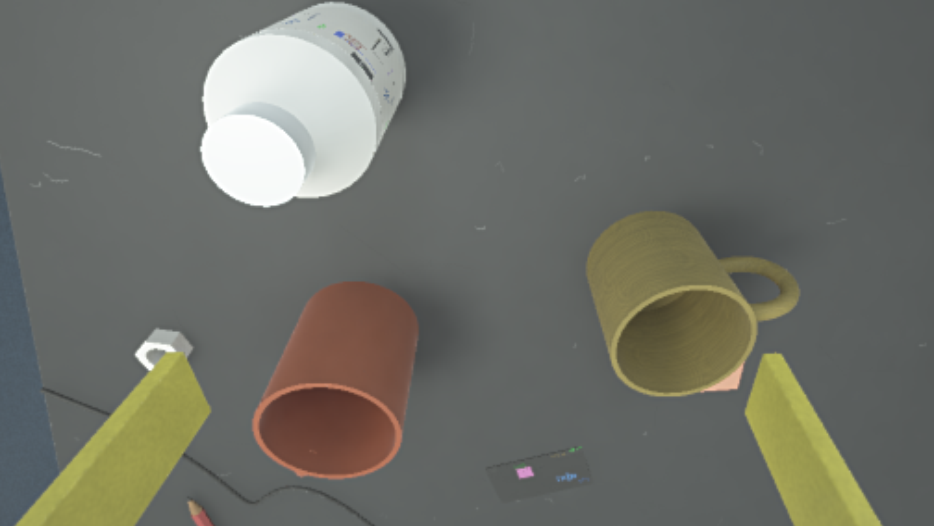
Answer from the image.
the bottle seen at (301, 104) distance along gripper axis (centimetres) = 10.8
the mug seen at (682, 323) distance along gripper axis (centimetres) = 20.4
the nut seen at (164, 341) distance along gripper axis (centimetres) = 19.4
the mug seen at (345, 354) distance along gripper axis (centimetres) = 14.7
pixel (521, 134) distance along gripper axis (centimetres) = 22.2
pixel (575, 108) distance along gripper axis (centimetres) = 22.4
